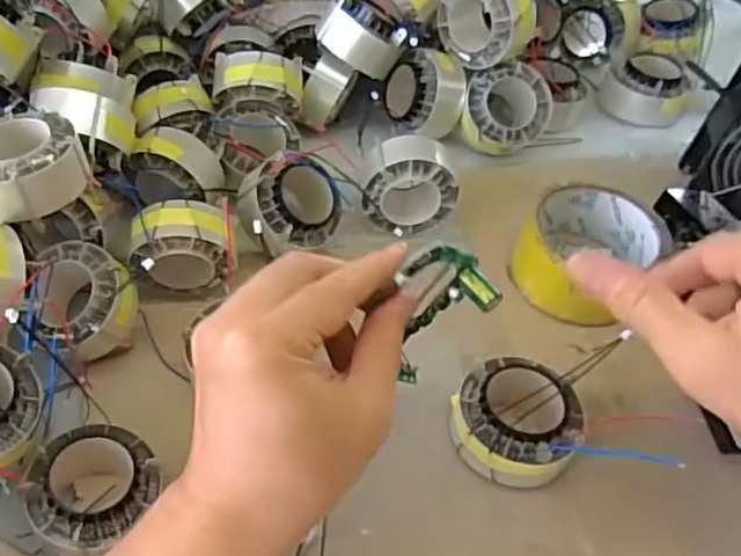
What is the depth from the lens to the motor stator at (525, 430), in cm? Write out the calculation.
Edges: (448, 422), (585, 422)
Actual span across the view: about 7.5 cm
Span in the image = 585 - 448 = 137 px
Focal length: about 700 px
Depth = focal length * actual span / span in the image = 700 * 7.5 / 137 = 38.3 cm
